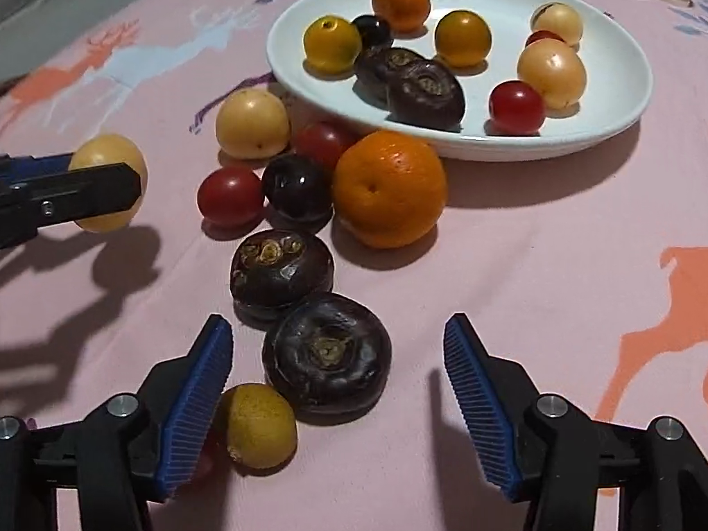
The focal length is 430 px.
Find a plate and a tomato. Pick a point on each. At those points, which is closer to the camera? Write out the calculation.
Plate: pixel (620, 77), depth ≈ 22.6 cm
Tomato: pixel (231, 196), depth ≈ 18.6 cm
Compare the depths: 18.6 < 22.6
Closer to the camera: tomato
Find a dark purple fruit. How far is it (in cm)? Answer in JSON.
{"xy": [327, 355], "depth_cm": 13.2}
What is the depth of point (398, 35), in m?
0.303
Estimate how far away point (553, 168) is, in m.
0.203
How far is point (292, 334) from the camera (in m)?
0.136
